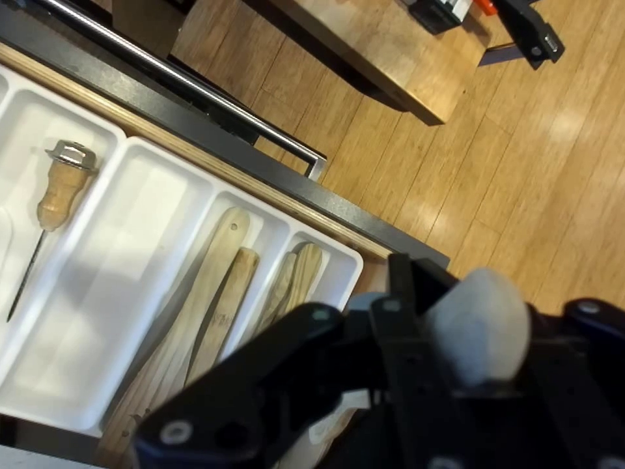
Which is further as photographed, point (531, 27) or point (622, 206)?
point (622, 206)

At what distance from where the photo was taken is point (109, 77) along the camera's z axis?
38.0 cm

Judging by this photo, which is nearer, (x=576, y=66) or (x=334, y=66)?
(x=334, y=66)

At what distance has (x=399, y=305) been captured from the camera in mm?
126

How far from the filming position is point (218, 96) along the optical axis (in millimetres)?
436

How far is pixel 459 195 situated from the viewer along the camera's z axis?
155.9 centimetres

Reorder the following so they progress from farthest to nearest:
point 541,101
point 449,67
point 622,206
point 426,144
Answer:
point 622,206, point 541,101, point 426,144, point 449,67

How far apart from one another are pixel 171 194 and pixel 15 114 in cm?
15.4

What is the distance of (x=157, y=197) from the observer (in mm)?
509

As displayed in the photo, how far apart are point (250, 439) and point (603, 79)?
2.05 meters

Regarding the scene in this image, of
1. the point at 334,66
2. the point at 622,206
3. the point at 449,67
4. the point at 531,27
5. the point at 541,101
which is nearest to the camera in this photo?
the point at 531,27

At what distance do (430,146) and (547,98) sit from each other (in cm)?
50.8

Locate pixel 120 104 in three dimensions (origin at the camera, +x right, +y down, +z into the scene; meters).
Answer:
(-0.157, -0.107, 0.396)

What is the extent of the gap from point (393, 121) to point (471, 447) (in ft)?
4.66

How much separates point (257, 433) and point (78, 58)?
14.71 inches

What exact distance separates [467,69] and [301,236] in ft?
0.80

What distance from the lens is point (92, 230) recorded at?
482 mm

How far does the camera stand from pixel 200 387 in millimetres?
95

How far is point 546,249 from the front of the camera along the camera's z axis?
1734 mm

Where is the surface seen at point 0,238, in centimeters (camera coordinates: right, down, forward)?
(-29.4, 0.3, 45.8)

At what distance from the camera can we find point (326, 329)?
0.375 ft

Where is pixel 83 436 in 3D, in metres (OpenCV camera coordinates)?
(-0.221, 0.196, 0.466)

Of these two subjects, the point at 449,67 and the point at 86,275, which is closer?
the point at 449,67
